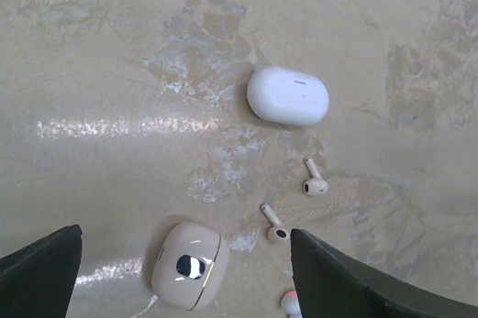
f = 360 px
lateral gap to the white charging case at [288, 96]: 0.068m to the right.
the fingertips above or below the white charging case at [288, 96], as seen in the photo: Below.
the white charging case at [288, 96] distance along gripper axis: 0.126m.
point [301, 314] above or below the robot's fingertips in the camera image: Below.
